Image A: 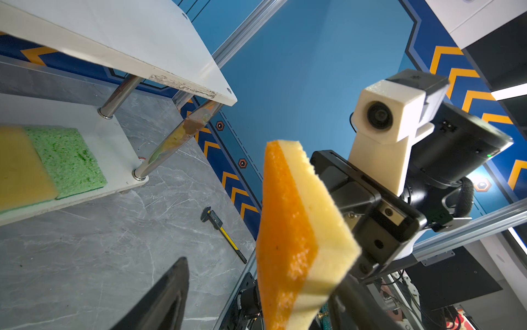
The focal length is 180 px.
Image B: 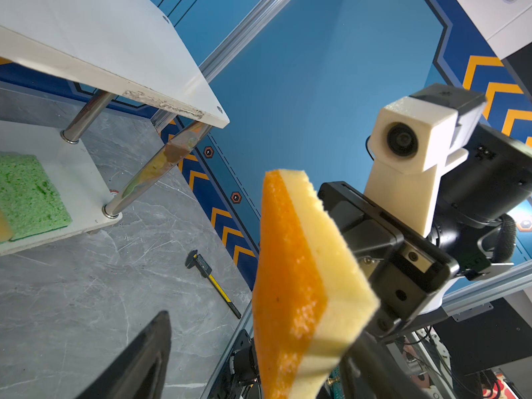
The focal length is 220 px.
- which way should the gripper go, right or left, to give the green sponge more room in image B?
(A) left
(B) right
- (B) right
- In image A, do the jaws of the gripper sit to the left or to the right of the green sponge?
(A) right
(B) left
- (A) right
